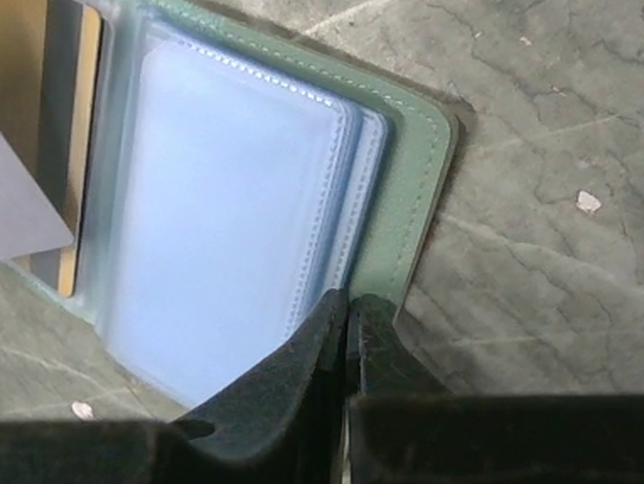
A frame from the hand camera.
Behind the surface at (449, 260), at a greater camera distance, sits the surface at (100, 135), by 35 millimetres.
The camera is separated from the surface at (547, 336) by 135 millimetres.
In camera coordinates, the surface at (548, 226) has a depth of 128 millimetres.
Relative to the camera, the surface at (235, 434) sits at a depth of 75 millimetres.
